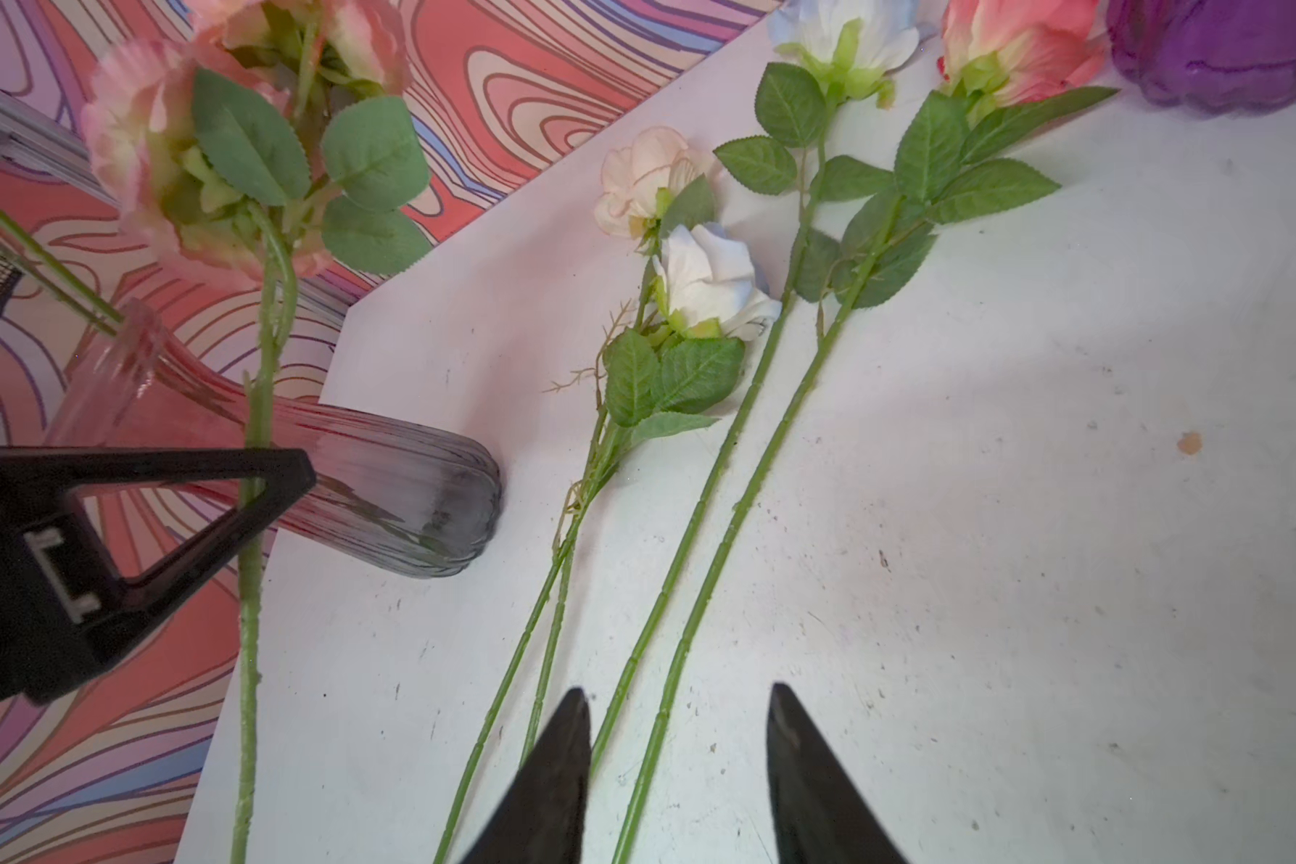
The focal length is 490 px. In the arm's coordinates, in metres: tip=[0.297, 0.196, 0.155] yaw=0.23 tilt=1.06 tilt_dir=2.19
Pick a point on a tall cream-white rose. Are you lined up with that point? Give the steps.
Tall cream-white rose: pixel (713, 300)
Where the gripper would land if lowered vertically: (855, 701)
Gap right in the image ≈ -0.031 m
Gap up in the image ≈ 0.182 m
Image right, in the arm's axes = (cos(yaw), sin(yaw)) = (cos(0.23), sin(0.23)) = (0.974, 0.228)
Image up, in the arm's axes = (-sin(yaw), cos(yaw)) = (-0.228, 0.974)
Move = gap right × image right + gap up × image up = -0.031 × (0.974, 0.228) + 0.182 × (-0.228, 0.974) = (-0.072, 0.170) m
Goal = tip + move = (0.297, 0.196) + (-0.072, 0.170) = (0.225, 0.366) m
Distance to move = √((-0.072)² + 0.170²) = 0.185 m
Lined up (within 0.02 m)? 0.185 ≥ 0.02, so no
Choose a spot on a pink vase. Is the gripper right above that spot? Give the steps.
Pink vase: pixel (403, 503)
Where the gripper would land if lowered vertically: (855, 701)
Gap right in the image ≈ -0.242 m
Gap up in the image ≈ 0.108 m
Image right, in the arm's axes = (cos(yaw), sin(yaw)) = (cos(0.23), sin(0.23)) = (0.974, 0.228)
Image up, in the arm's axes = (-sin(yaw), cos(yaw)) = (-0.228, 0.974)
Move = gap right × image right + gap up × image up = -0.242 × (0.974, 0.228) + 0.108 × (-0.228, 0.974) = (-0.260, 0.050) m
Goal = tip + move = (0.297, 0.196) + (-0.260, 0.050) = (0.037, 0.246) m
Distance to move = √((-0.260)² + 0.050²) = 0.265 m
Lined up (within 0.02 m)? 0.265 ≥ 0.02, so no
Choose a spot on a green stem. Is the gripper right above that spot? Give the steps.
Green stem: pixel (882, 237)
Where the gripper would land if lowered vertically: (855, 701)
Gap right in the image ≈ 0.054 m
Gap up in the image ≈ 0.202 m
Image right, in the arm's axes = (cos(yaw), sin(yaw)) = (cos(0.23), sin(0.23)) = (0.974, 0.228)
Image up, in the arm's axes = (-sin(yaw), cos(yaw)) = (-0.228, 0.974)
Move = gap right × image right + gap up × image up = 0.054 × (0.974, 0.228) + 0.202 × (-0.228, 0.974) = (0.007, 0.209) m
Goal = tip + move = (0.297, 0.196) + (0.007, 0.209) = (0.304, 0.405) m
Distance to move = √(0.007² + 0.209²) = 0.209 m
Lined up (within 0.02 m)? 0.209 ≥ 0.02, so no
